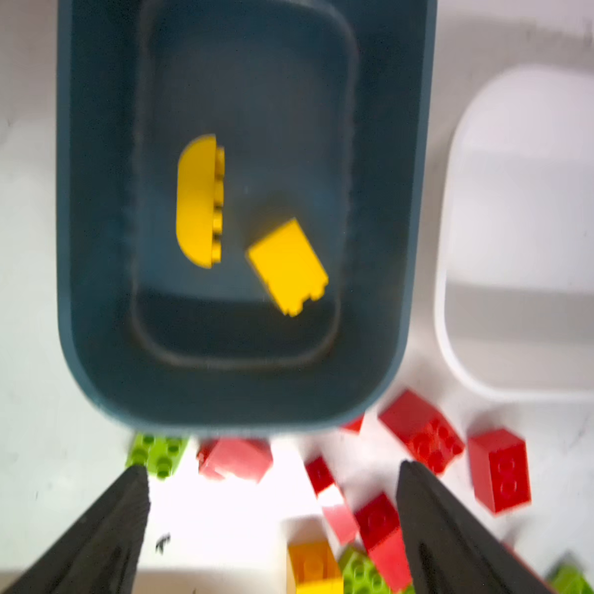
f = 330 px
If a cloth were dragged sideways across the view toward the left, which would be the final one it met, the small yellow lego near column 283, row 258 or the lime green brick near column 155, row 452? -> the lime green brick
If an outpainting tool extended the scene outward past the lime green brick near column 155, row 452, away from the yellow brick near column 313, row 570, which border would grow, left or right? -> left
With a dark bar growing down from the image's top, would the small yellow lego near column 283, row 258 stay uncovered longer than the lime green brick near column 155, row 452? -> no
